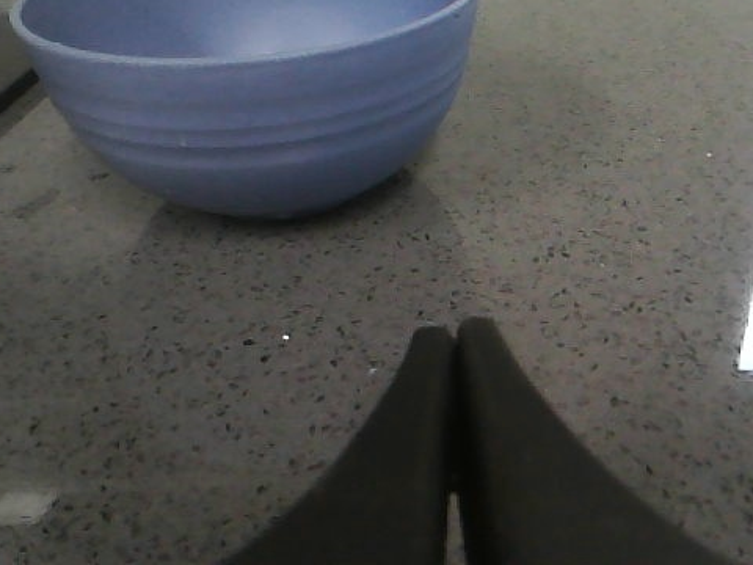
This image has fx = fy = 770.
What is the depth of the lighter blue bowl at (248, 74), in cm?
22.0
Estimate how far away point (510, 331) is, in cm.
21.4
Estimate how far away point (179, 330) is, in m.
0.217
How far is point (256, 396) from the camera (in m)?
0.195
